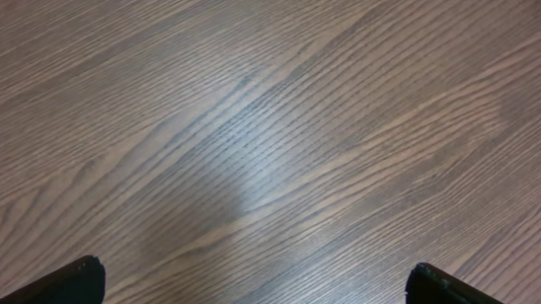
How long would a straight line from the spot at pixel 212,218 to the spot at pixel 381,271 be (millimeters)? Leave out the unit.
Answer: 185
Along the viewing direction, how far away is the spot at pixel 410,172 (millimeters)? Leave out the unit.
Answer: 352
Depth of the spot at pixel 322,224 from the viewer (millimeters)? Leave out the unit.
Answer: 333
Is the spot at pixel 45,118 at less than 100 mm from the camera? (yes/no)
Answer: no
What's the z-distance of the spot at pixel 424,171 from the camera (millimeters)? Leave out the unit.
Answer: 355
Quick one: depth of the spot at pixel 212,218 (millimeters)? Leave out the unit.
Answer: 318
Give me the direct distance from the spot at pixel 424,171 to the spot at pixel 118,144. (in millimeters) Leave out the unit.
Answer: 322
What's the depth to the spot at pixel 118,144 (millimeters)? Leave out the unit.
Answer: 313
